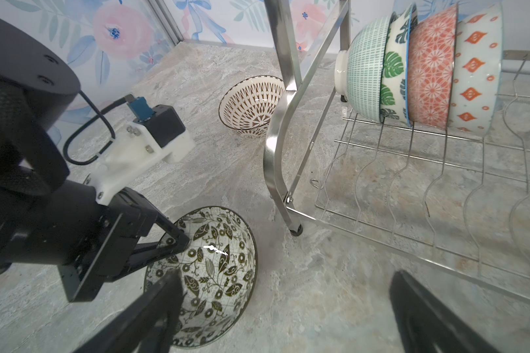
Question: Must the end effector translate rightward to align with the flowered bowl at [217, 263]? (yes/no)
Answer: No

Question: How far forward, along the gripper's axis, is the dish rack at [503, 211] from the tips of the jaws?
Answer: 12.6 centimetres more.

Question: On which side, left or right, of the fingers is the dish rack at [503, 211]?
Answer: Should be right.

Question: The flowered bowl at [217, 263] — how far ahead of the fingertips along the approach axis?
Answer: 11.2 centimetres along the approach axis.

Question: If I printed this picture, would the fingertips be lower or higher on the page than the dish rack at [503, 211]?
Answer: In the picture, the fingertips appear lower than the dish rack at [503, 211].

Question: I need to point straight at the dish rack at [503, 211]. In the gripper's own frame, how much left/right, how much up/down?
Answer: Go 24.1 centimetres right and 7.2 centimetres down.

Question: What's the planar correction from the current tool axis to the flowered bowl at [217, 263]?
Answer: Move 7.7 centimetres left and 12.8 centimetres down.

